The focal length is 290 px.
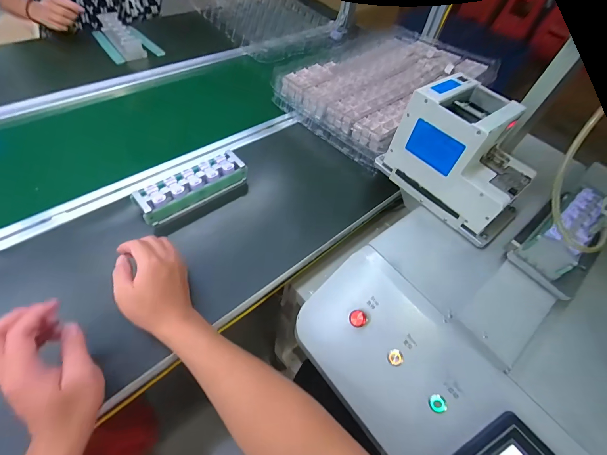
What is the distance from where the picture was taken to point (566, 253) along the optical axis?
1.343 feet

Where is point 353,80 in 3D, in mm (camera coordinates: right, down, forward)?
(130, -386, 771)

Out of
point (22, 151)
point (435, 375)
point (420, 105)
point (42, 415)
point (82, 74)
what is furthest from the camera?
point (82, 74)

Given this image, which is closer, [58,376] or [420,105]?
[58,376]

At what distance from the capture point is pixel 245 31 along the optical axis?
975mm

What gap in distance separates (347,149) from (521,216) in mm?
372

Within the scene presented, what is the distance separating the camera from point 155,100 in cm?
79.6

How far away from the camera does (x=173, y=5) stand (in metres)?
1.08

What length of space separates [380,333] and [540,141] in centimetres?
57.3

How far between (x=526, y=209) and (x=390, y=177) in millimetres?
268

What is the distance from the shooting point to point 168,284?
374 millimetres

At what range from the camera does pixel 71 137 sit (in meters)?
0.74

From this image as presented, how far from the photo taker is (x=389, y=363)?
0.41 metres

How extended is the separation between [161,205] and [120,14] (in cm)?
88.3

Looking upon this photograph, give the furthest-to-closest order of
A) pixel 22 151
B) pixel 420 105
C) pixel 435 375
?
pixel 22 151 > pixel 420 105 > pixel 435 375

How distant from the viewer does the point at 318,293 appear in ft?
1.53

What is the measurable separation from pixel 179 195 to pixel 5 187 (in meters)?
0.54

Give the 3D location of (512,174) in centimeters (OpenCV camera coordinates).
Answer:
(34.7, -8.8, 48.7)

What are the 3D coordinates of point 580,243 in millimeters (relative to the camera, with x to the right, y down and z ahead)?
(403, 24, 428)

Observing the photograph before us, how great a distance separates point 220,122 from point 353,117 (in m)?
0.45

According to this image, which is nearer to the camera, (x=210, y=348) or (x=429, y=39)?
(x=210, y=348)

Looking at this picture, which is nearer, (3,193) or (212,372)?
(212,372)

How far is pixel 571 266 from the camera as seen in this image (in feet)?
1.34
